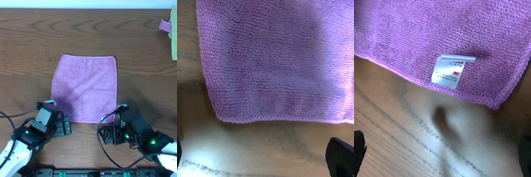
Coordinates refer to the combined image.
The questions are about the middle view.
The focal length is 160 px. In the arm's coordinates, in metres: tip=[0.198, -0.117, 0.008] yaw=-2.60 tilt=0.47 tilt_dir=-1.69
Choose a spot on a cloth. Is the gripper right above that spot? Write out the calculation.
Cloth: at (290, 58)
Spot straight below the gripper: (241, 132)
Gap right in the picture ≈ 0.034 m
Gap up in the picture ≈ 0.054 m
Picture right, in the arm's axes = (cos(yaw), sin(yaw)) = (cos(-2.60), sin(-2.60)) = (-0.857, -0.516)
Picture up, in the arm's axes = (-sin(yaw), cos(yaw)) = (0.516, -0.857)
Move = gap right * picture right + gap up * picture up = 0.034 * (-0.857, -0.516) + 0.054 * (0.516, -0.857) = (-0.001, -0.064) m
New position = tip + move = (0.198, -0.117) + (-0.001, -0.064) = (0.197, -0.181) m
Distance to move = sqrt((-0.001)^2 + (-0.064)^2) = 0.064 m
Lined up (within 0.02 m)? 0.064 >= 0.02, so no
